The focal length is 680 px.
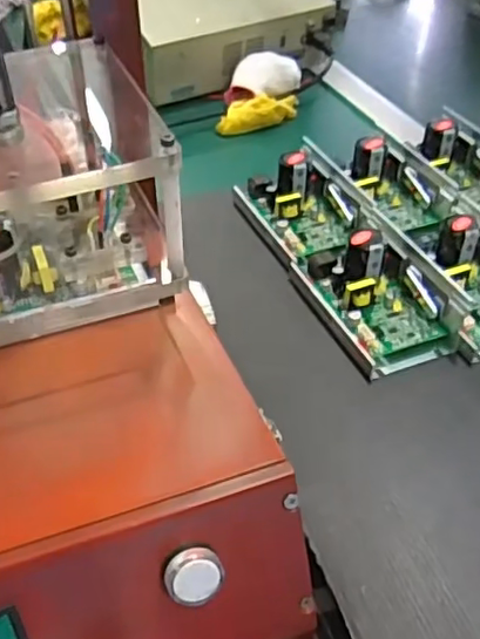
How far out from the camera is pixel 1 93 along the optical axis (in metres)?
0.33

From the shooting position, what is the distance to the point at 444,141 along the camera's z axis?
656 mm

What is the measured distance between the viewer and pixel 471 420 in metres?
0.48

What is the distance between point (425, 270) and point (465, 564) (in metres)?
0.22

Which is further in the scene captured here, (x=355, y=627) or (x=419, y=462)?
(x=419, y=462)

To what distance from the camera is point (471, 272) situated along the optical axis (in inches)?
21.73

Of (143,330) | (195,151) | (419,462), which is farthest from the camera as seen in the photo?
(195,151)

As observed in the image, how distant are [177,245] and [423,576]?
0.772 ft

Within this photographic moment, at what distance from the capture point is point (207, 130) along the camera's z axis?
958 millimetres

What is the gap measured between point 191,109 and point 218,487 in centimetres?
76.6

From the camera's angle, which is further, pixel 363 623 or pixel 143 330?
pixel 143 330

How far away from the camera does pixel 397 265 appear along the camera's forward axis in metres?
0.55

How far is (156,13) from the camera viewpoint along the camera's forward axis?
96.6 cm

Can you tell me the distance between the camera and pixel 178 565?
31.6 centimetres

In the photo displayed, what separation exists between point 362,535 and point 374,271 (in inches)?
8.30

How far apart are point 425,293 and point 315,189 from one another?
0.17 metres

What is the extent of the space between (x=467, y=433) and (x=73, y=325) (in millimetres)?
275

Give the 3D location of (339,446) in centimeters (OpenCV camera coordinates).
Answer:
(6.9, 8.8, 46.9)

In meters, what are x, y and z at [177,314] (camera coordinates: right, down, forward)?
(-0.038, -0.003, 0.418)

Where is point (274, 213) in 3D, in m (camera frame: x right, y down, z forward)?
(0.030, -0.093, 0.621)

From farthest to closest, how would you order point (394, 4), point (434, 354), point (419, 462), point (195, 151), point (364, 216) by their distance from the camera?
point (394, 4) > point (195, 151) > point (364, 216) > point (434, 354) > point (419, 462)

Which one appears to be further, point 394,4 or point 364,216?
point 394,4

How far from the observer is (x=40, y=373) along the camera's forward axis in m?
0.39
